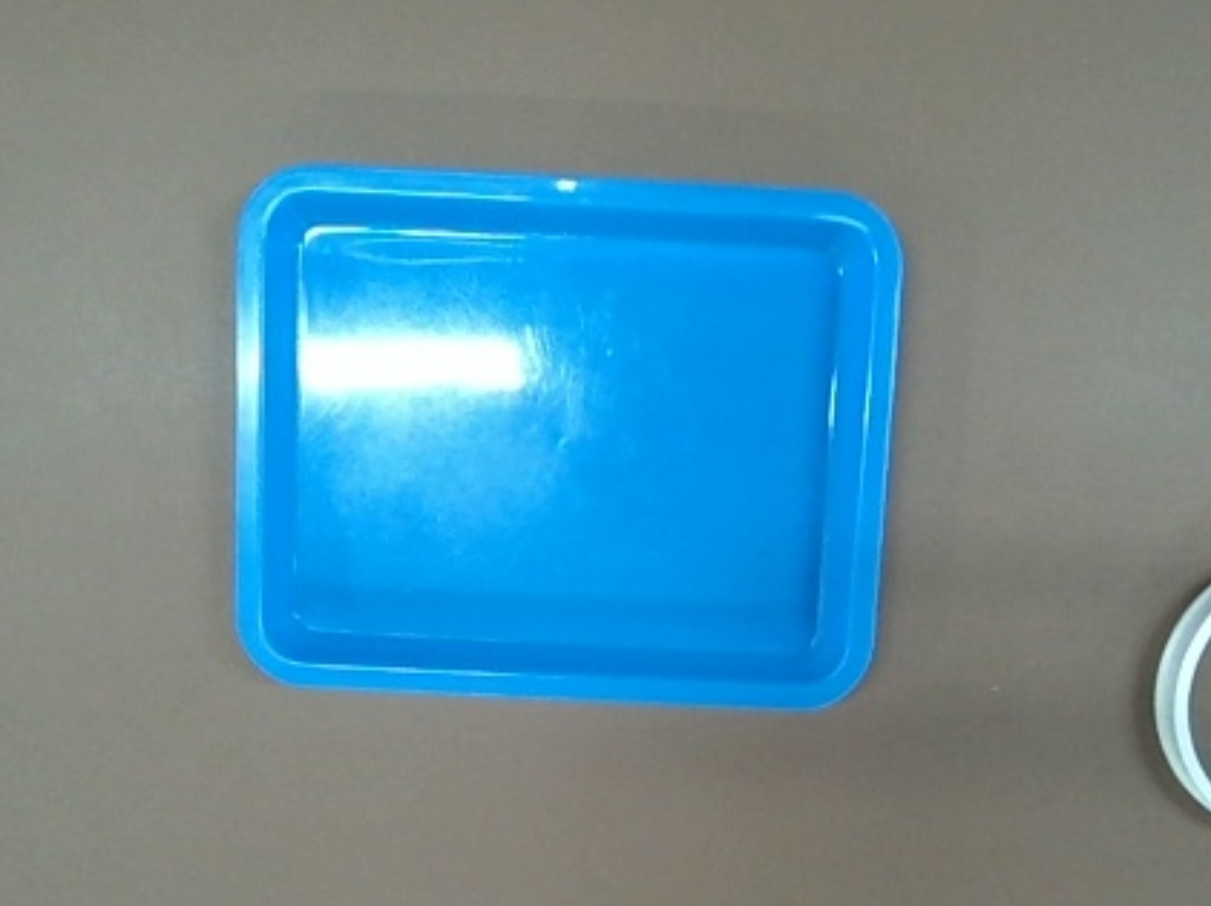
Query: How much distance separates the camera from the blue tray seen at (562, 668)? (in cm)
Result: 59.5
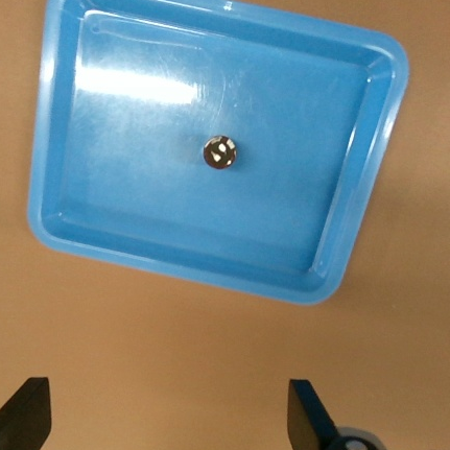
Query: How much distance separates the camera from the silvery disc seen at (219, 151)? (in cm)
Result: 37.2
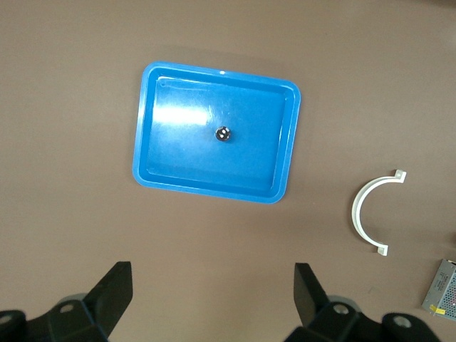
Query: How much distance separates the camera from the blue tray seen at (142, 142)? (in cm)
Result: 59.5
